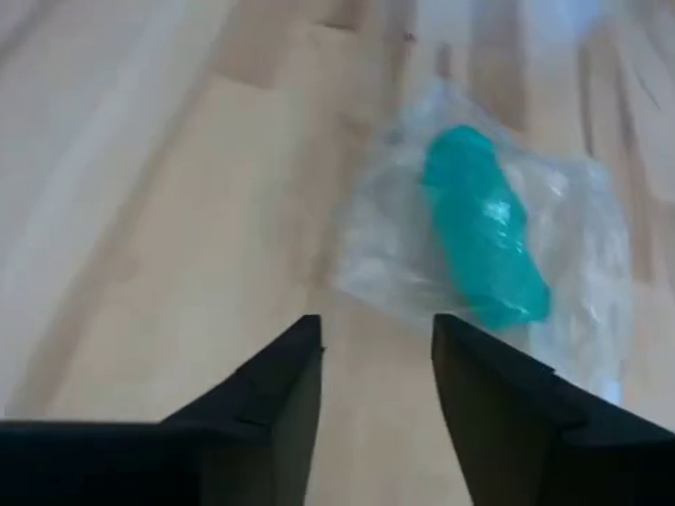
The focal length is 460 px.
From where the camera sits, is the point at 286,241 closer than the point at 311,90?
Yes

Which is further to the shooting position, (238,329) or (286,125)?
(286,125)

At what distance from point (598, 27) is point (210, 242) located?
0.41 metres

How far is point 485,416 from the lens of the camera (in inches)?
2.93

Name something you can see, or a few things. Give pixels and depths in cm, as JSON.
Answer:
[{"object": "bandage", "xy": [485, 246], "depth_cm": 22.3}]

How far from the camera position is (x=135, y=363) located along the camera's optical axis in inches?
8.02

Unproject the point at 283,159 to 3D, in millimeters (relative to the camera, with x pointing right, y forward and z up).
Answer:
(-33, 279, 57)

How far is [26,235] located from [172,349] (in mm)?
98

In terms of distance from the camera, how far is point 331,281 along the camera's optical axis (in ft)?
0.80

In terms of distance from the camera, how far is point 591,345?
25.4cm

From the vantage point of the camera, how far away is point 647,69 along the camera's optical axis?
40.5 cm

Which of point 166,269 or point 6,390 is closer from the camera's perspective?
point 6,390

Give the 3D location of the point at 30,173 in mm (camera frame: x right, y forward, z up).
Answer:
(-168, 241, 43)

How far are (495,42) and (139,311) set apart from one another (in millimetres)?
349

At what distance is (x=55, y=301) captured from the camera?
0.689 feet

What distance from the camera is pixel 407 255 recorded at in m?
0.26

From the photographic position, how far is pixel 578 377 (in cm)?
24.3

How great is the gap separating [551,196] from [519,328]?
0.345 feet
